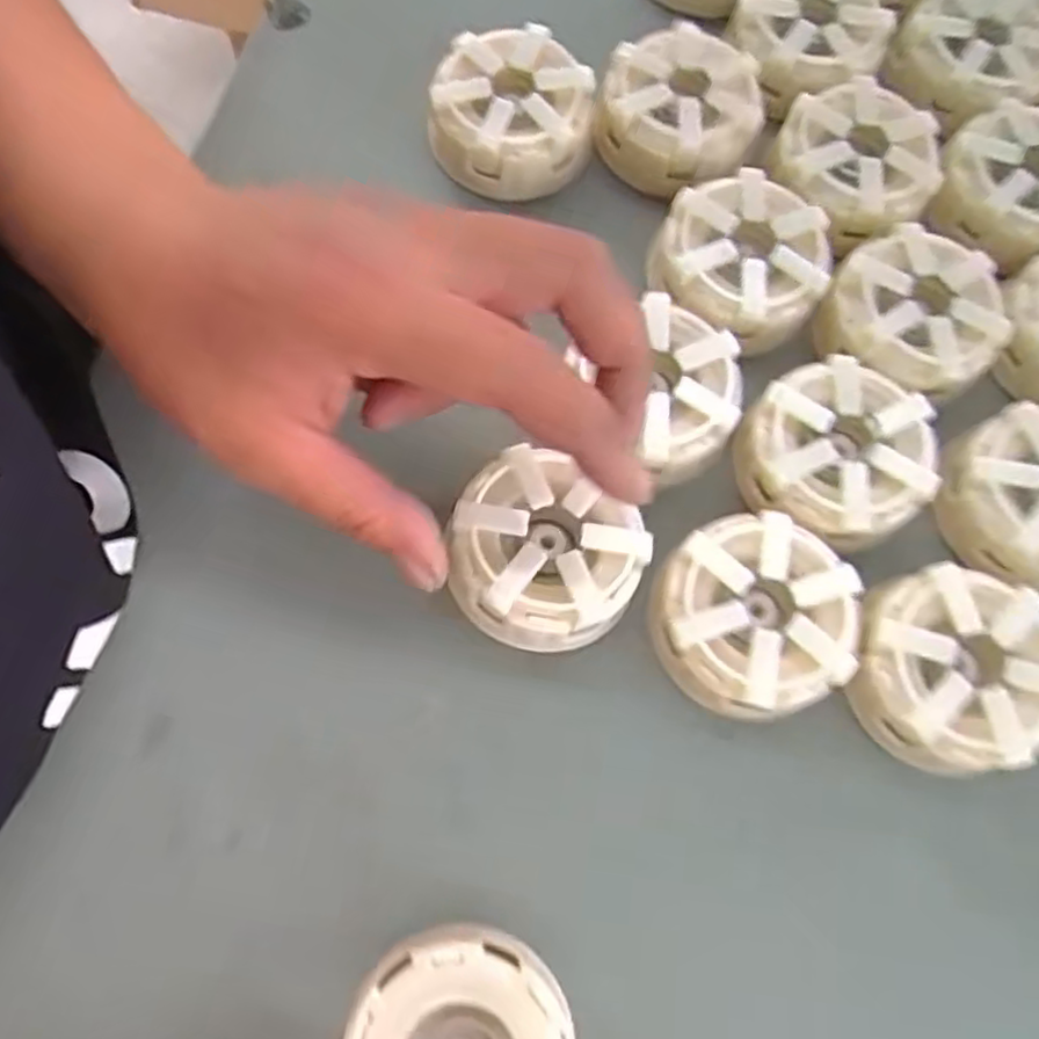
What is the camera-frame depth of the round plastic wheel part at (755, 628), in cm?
26.1
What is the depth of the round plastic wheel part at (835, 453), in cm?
27.8
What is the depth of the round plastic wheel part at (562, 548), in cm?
25.7
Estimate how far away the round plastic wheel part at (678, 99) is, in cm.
31.5
